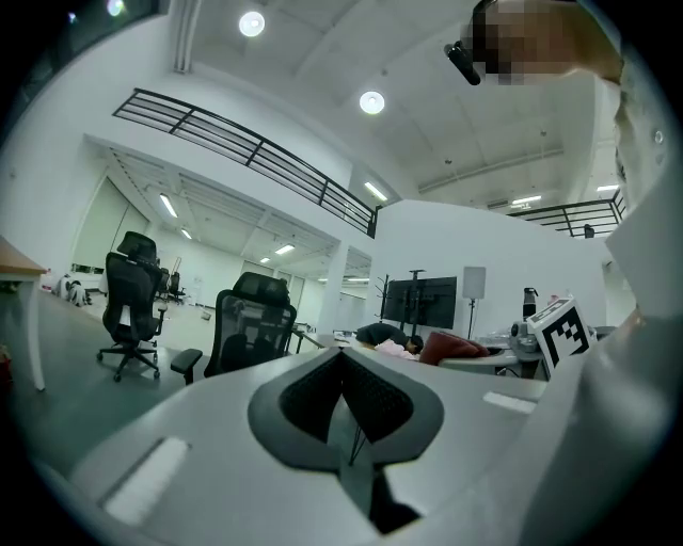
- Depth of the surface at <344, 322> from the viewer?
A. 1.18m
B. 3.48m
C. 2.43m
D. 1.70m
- B
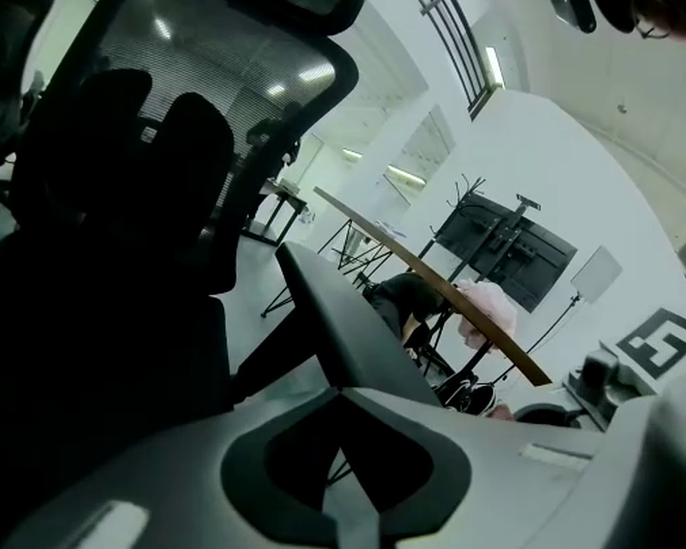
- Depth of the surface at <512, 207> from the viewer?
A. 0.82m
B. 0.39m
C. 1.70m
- C
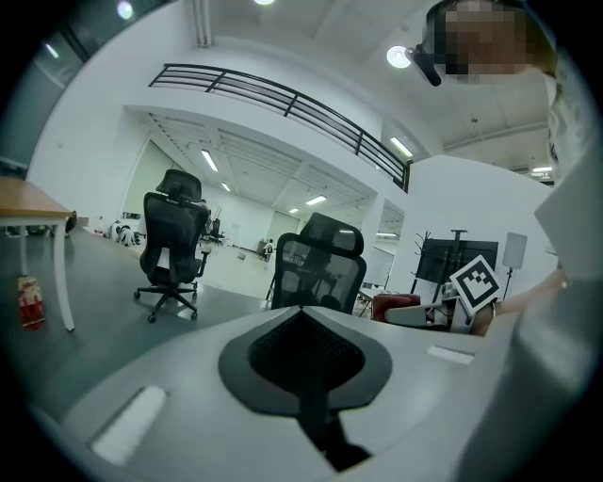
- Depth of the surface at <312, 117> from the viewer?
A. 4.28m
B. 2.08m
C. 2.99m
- B
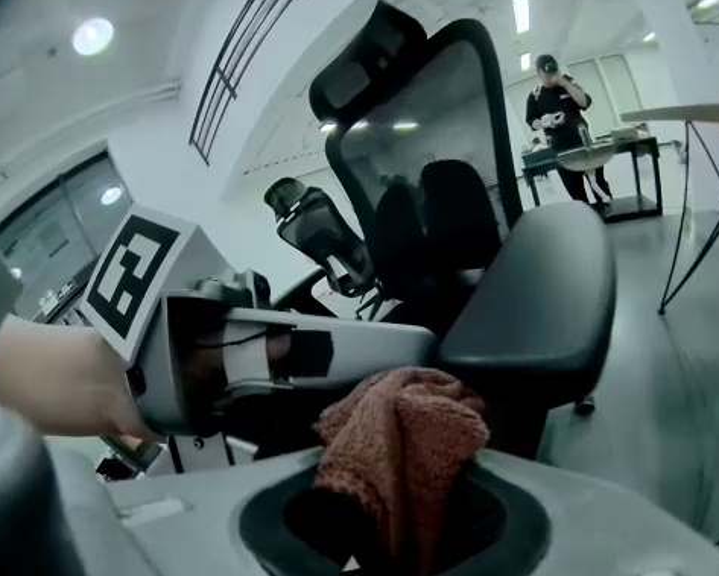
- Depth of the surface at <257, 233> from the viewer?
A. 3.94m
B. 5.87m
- A
